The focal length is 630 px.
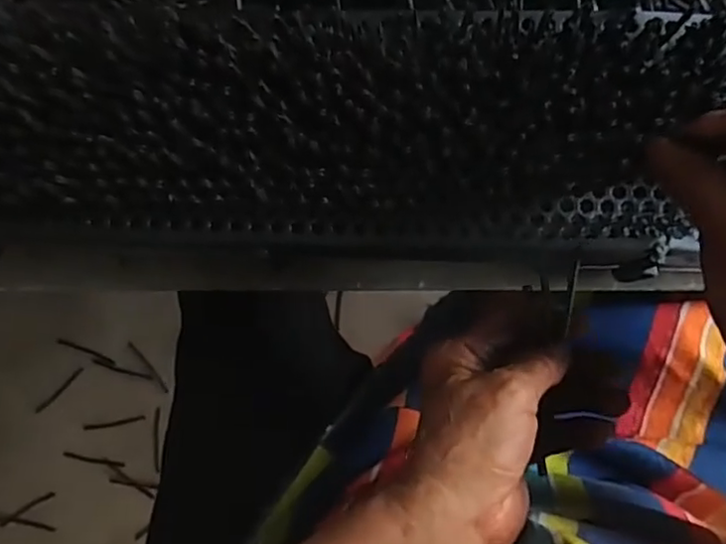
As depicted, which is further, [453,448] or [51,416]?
[51,416]

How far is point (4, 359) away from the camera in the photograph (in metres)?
1.037

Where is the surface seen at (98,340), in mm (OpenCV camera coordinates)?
(-418, 106, 1007)

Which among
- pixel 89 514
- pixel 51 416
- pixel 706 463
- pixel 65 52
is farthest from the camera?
pixel 89 514

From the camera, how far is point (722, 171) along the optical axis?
9.89 inches

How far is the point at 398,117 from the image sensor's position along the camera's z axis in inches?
13.23

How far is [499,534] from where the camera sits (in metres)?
0.283

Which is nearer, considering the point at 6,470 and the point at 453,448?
the point at 453,448

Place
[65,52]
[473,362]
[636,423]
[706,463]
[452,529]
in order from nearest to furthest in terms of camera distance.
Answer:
[452,529]
[473,362]
[65,52]
[706,463]
[636,423]

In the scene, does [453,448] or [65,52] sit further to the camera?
[65,52]

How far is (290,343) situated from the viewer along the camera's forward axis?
1.897 feet

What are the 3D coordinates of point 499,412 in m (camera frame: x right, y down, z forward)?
(0.060, 0.061, 0.280)

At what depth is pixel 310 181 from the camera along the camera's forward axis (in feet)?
1.113

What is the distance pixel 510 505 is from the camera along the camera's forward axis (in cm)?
28.6

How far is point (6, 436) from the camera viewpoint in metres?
1.081

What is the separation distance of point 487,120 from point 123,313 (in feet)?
2.658

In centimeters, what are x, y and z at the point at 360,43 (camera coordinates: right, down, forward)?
(-0.1, -12.6, 34.0)

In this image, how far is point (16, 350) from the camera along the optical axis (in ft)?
3.380

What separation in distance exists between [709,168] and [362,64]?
0.179m

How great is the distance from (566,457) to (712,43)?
0.858 feet

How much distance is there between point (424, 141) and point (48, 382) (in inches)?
36.63

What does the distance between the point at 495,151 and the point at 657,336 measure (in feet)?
0.650

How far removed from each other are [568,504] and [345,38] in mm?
276
